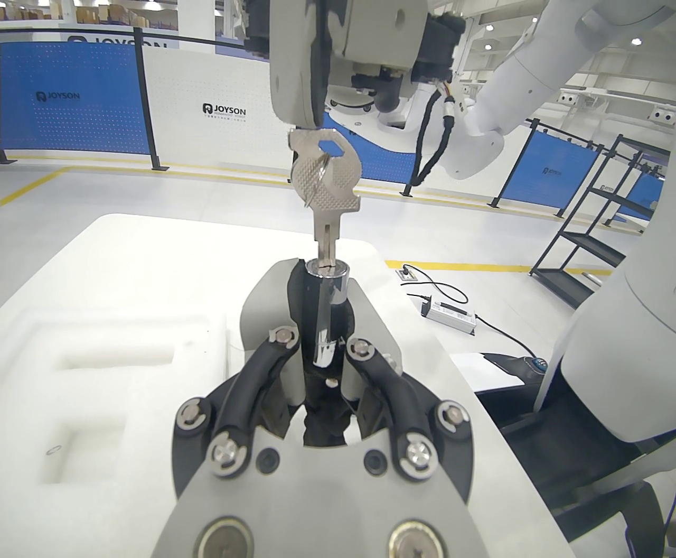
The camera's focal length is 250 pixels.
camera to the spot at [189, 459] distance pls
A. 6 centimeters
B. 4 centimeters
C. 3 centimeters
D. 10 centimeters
A.
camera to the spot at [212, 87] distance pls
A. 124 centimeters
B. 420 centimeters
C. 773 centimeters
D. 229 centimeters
D.
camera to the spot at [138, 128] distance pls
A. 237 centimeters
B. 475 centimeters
A.
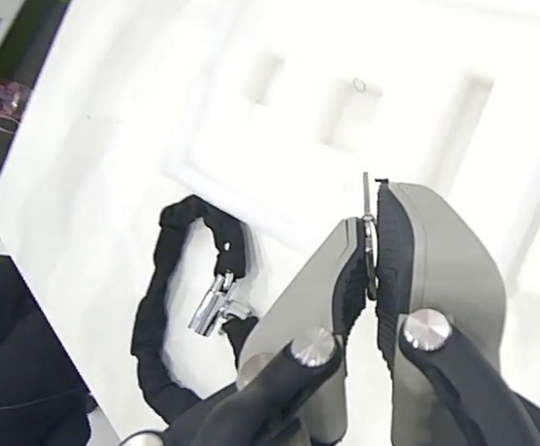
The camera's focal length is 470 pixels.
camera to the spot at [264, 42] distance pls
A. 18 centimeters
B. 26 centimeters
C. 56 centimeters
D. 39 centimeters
D.
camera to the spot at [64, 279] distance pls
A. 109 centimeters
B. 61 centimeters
B.
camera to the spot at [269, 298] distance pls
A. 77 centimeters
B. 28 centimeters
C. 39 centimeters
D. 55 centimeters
C.
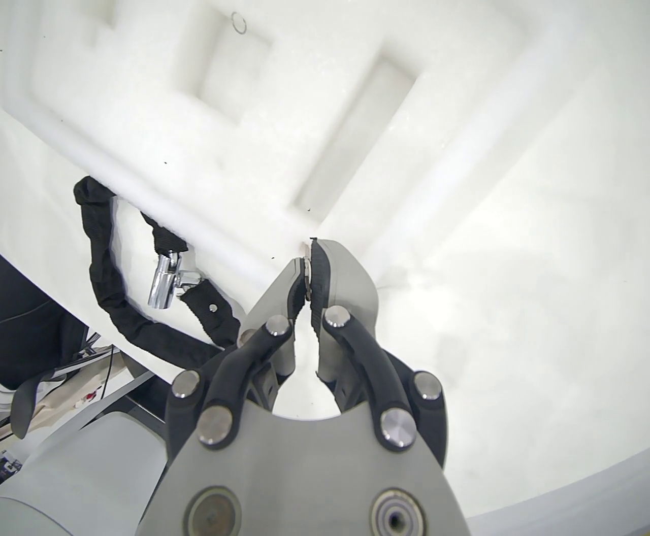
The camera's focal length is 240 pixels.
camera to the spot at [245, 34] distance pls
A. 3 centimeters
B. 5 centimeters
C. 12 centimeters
C.
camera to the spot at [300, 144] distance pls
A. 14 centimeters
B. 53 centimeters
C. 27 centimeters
A.
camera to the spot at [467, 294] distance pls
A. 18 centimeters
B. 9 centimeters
A.
